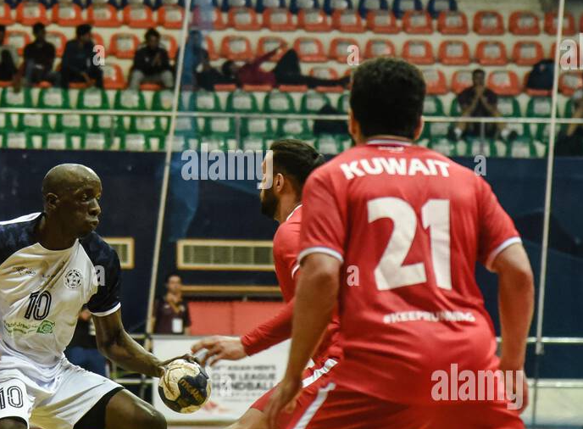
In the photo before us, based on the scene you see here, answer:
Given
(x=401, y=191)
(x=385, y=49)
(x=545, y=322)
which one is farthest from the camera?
(x=385, y=49)

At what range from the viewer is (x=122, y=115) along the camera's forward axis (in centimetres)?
1924

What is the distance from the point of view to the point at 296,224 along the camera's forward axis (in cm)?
614

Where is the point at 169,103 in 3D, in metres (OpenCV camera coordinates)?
(-1.80, -1.63, 20.11)

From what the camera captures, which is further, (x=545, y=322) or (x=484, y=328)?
(x=545, y=322)

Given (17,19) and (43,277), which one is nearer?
(43,277)

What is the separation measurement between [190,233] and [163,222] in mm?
410

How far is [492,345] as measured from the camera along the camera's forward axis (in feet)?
15.2

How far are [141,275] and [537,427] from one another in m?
5.86

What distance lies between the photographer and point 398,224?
4.44 meters

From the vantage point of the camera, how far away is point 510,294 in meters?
4.50

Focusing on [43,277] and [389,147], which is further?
[43,277]

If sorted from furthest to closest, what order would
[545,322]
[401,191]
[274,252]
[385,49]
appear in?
1. [385,49]
2. [545,322]
3. [274,252]
4. [401,191]

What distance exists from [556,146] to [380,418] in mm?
15345

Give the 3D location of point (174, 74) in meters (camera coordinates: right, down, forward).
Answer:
(-1.77, -2.13, 20.77)

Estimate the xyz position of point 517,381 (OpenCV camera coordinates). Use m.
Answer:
(0.84, 0.63, 5.17)

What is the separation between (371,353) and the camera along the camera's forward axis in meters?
4.40

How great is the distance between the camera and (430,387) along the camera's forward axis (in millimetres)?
4381

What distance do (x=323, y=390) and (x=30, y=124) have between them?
15815 millimetres

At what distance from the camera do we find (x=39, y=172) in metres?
19.1

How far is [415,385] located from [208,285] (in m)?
15.0

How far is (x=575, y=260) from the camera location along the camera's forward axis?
756 inches

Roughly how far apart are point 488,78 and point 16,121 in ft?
25.4
